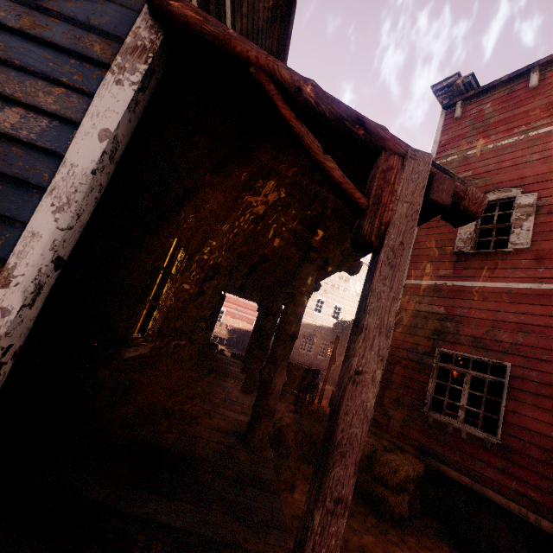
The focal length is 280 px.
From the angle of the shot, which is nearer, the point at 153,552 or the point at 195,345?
the point at 153,552

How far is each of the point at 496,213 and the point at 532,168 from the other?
122 centimetres

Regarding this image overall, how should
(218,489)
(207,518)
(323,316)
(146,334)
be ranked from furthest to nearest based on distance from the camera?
1. (323,316)
2. (146,334)
3. (218,489)
4. (207,518)

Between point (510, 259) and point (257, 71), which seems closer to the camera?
point (257, 71)

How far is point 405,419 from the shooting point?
21.6ft

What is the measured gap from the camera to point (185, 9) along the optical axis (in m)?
1.63

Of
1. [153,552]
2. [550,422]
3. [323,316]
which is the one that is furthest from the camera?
[323,316]

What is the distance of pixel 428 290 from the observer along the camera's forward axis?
7.35 metres

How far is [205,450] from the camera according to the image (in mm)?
2963

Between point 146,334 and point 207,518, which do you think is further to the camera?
point 146,334

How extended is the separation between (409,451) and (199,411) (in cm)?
504

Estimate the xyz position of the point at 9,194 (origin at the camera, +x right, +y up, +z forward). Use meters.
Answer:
(-1.44, 0.44, 1.49)

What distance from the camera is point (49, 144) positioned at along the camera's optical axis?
61.2 inches

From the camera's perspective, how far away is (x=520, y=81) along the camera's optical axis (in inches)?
298

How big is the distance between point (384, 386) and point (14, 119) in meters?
8.09

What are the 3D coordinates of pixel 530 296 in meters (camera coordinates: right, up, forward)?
(5.21, -0.42, 5.66)

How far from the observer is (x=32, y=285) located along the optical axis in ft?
4.70

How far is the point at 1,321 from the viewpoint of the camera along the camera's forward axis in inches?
53.7

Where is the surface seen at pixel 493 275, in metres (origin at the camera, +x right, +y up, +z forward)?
(4.96, 0.03, 6.31)

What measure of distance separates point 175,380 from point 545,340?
23.1 feet

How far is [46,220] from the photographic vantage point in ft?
4.82

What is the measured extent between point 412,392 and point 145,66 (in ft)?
25.1

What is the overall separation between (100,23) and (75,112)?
635 mm
